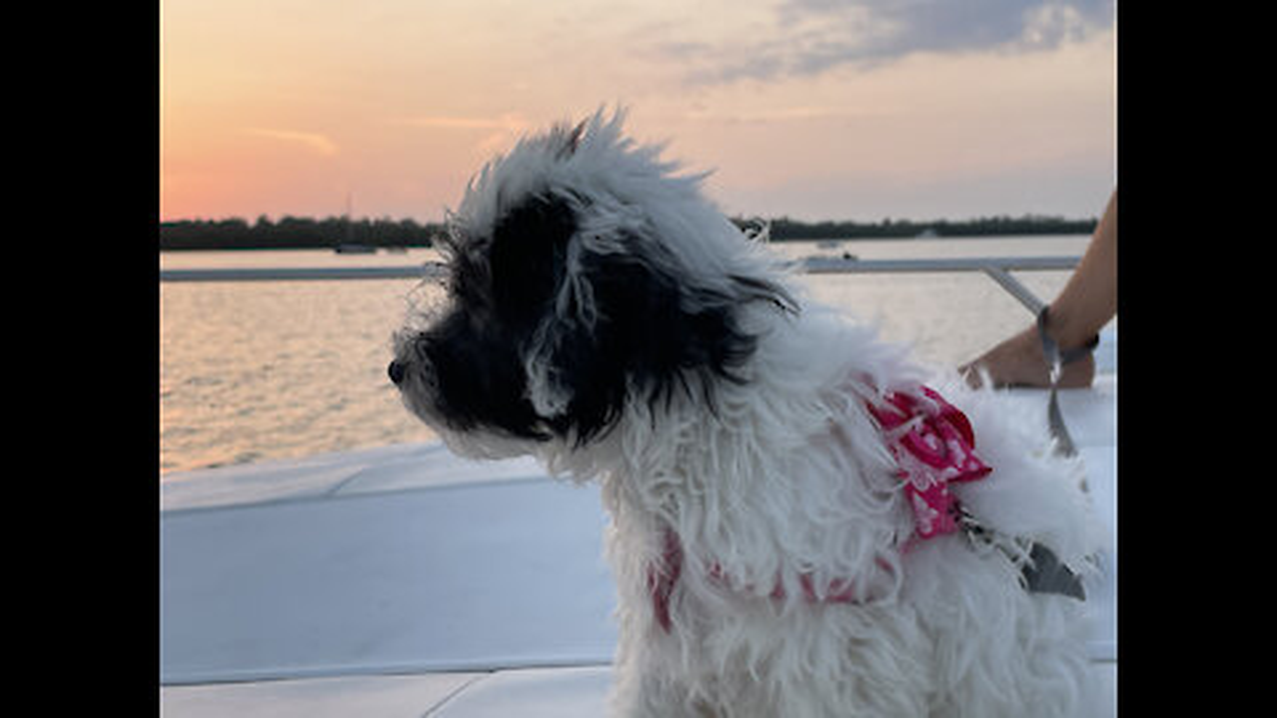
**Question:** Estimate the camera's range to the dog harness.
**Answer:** Depth: 63.1 cm.

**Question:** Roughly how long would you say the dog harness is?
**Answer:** Roughly 17.0 cm at its longest.

